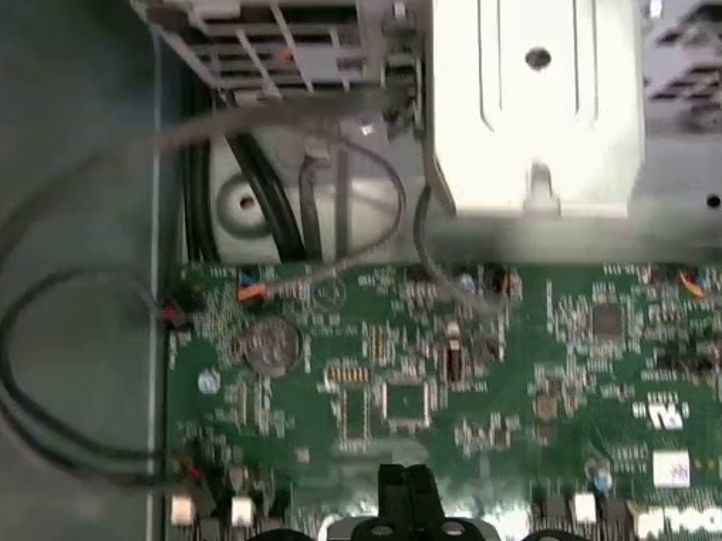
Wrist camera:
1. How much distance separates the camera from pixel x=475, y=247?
8.6 in
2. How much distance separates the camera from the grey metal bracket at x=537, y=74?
4.9 in
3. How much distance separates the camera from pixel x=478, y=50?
4.9 in
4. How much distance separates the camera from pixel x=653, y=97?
8.0 in
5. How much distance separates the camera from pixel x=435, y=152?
5.0 in
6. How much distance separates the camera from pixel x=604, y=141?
4.8 in
